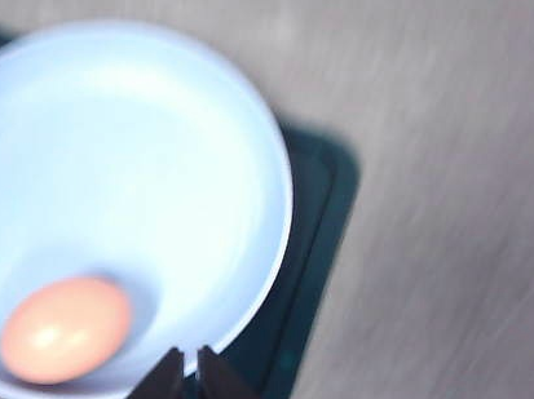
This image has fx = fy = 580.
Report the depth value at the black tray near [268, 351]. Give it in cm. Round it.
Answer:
28 centimeters or so.
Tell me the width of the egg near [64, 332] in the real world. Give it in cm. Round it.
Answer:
About 4 centimeters, judging by the image.
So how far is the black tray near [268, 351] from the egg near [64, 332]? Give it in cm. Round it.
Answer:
Close to 10 centimeters.
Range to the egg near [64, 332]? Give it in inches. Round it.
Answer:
Close to 10 inches.
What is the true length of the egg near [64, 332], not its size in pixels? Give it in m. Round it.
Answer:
It's 0.06 meters long.
